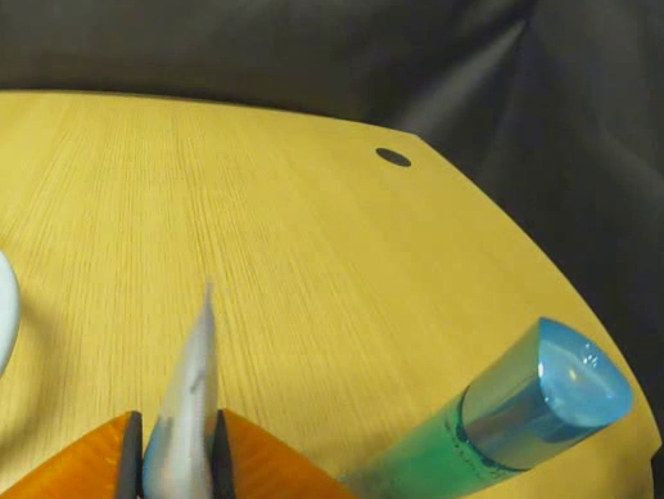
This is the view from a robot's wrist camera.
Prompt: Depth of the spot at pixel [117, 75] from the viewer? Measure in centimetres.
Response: I'd say 46.1cm.

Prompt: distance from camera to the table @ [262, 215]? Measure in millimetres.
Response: Estimated at 336mm.

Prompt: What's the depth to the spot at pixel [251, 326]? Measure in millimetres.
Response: I'd estimate 234mm.

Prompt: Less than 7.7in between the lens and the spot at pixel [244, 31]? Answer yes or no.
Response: No.

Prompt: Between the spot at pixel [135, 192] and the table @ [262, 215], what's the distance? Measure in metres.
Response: Around 0.109m.

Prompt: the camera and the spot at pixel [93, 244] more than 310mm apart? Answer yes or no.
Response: No.

